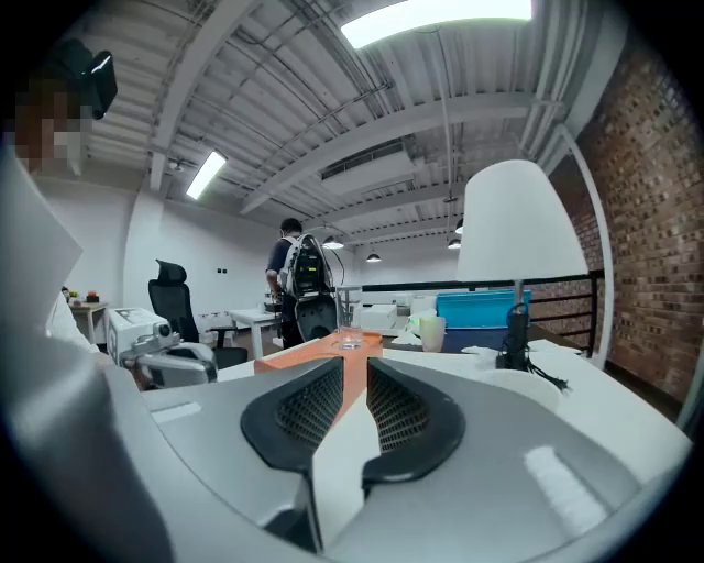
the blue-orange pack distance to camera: not in view
